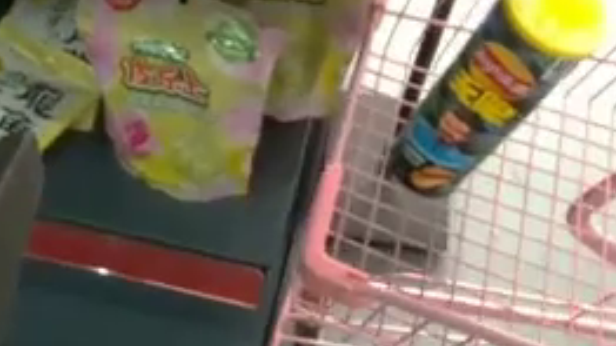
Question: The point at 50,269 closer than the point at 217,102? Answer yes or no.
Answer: no

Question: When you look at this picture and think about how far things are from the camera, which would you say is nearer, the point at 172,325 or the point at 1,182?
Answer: the point at 1,182

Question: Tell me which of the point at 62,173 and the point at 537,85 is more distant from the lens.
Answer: the point at 62,173

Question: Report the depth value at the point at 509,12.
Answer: approx. 18.7 in

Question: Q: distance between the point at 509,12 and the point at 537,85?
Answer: approx. 2.2 in

